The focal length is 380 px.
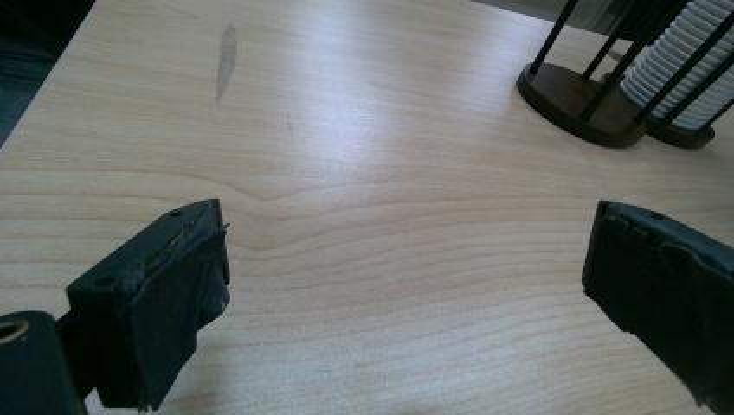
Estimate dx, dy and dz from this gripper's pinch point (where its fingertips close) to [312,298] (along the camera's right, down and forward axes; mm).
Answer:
(-29, 24, 17)

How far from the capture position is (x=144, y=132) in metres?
0.162

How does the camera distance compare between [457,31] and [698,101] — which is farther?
[457,31]

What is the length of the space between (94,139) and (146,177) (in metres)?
0.030

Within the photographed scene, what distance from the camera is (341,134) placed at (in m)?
0.200

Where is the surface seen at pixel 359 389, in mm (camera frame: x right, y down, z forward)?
(-2, 55, 114)

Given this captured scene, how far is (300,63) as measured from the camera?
241 millimetres

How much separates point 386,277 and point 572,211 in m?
0.127

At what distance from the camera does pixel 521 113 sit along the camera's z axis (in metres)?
0.282

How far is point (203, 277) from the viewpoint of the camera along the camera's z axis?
78 millimetres

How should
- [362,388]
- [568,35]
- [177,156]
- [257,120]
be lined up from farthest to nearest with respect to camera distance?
[568,35] → [257,120] → [177,156] → [362,388]

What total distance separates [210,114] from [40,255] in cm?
9.3

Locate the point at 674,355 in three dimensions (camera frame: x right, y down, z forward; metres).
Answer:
(0.059, 0.028, 0.071)

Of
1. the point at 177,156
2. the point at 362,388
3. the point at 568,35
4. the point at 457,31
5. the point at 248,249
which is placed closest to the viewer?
the point at 362,388

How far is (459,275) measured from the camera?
0.510 feet

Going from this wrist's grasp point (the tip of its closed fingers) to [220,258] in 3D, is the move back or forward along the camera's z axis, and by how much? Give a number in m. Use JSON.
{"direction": "back", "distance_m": 0.028}

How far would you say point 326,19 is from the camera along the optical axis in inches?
11.78

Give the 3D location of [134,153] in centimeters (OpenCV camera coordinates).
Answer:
(-9.5, -2.2, 15.3)

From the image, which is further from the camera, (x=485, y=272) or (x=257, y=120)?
(x=257, y=120)

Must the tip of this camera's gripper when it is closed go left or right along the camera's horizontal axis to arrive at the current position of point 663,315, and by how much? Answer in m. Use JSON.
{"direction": "right", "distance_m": 0.048}

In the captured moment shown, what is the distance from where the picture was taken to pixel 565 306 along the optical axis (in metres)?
0.160

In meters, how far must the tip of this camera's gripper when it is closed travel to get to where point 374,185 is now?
0.068

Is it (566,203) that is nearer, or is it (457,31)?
(566,203)

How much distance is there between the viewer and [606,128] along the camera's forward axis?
10.89 inches

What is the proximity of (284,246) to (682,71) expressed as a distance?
12.38 inches

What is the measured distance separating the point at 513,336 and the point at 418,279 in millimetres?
41

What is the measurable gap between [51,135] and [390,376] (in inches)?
6.25
